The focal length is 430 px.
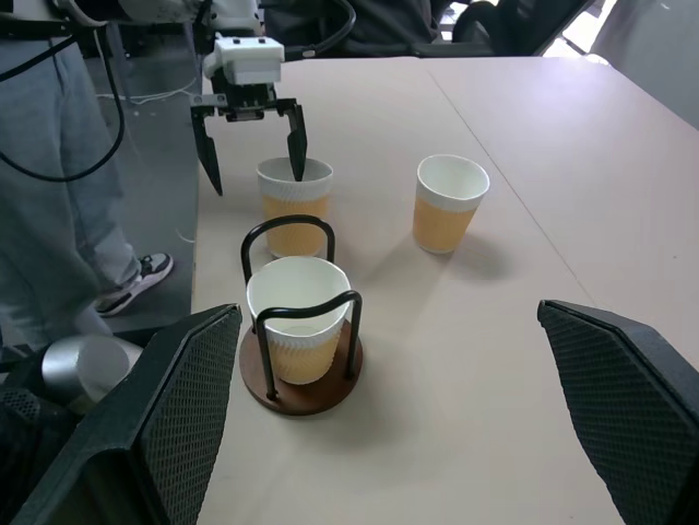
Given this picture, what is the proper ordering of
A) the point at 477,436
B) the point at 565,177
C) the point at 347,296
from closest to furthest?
the point at 347,296 < the point at 477,436 < the point at 565,177

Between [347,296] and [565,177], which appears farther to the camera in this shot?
[565,177]

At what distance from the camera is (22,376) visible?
42.4 centimetres

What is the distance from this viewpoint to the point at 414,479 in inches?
11.83

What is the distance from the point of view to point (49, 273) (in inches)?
30.68

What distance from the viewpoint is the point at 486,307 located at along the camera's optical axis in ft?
1.327

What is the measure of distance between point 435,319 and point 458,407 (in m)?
0.082

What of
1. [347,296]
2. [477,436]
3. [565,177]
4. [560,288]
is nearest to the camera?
[347,296]

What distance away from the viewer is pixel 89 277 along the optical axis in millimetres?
845

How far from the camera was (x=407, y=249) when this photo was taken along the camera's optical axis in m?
0.444

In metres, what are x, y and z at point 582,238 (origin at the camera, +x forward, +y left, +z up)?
(0.475, -0.260, 0.026)

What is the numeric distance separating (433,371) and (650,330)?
0.948 feet

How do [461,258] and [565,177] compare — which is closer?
[461,258]

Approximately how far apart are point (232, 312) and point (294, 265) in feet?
0.698

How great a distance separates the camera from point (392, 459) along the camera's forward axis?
1.011 ft

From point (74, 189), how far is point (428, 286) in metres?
0.722

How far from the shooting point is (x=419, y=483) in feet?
0.980

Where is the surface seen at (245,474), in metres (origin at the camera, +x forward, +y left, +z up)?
(0.294, 0.070, -0.145)

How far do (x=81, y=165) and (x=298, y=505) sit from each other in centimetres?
72.1

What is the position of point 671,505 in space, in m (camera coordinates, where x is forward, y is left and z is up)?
(0.064, -0.048, -0.036)

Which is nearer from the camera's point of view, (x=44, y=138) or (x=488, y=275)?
(x=488, y=275)

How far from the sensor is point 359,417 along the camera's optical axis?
32.6 centimetres

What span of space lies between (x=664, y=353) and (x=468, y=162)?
1.251 ft
